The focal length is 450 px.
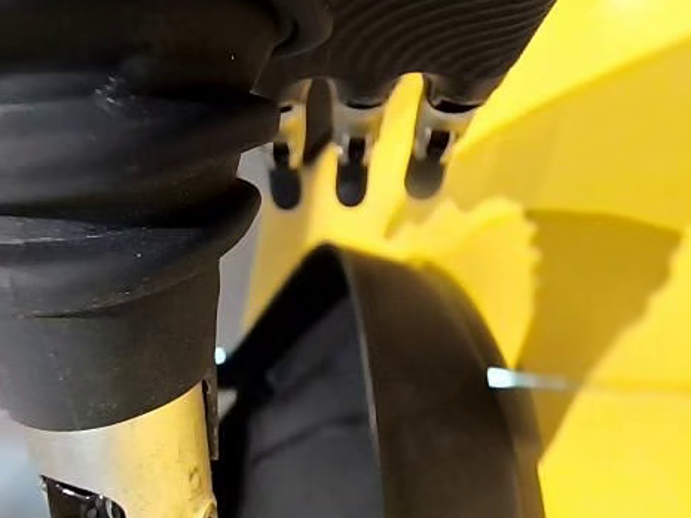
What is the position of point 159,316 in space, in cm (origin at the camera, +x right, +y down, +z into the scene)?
(-3.2, 1.0, 7.4)

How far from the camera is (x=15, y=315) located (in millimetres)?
59

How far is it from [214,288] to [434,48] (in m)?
0.066

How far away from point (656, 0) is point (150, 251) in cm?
18.6

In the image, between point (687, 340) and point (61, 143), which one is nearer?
point (61, 143)

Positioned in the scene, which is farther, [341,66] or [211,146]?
[341,66]

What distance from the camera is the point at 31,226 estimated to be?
0.186 ft

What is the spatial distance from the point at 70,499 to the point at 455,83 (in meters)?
0.126

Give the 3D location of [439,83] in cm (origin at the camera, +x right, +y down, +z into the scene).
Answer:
(2.3, -4.5, 11.8)

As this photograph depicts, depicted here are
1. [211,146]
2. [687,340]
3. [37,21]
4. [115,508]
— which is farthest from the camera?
[687,340]

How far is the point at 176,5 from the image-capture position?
4.6 cm

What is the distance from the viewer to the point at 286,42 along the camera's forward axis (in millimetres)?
72

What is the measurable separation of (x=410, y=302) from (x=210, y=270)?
13.4 centimetres

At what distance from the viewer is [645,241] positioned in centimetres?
16.7

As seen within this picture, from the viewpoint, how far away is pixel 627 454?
167mm

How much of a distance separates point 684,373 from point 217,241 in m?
0.156

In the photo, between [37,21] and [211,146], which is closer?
[37,21]

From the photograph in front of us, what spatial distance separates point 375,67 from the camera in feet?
0.333

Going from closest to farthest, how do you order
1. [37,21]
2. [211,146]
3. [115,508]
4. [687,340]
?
[37,21]
[211,146]
[115,508]
[687,340]

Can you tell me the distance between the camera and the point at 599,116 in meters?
0.181

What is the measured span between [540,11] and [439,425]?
0.133 meters

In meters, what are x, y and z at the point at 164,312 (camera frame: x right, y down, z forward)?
(-0.031, 0.009, 0.074)

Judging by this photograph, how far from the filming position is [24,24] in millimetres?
38
